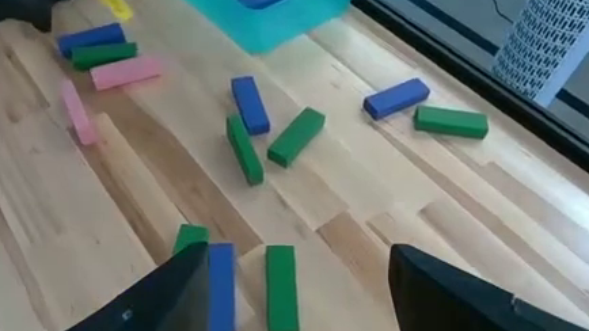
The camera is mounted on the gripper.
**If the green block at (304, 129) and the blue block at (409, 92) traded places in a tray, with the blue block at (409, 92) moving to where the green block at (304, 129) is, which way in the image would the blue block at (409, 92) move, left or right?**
left

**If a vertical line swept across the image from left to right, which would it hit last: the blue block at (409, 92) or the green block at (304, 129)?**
the blue block

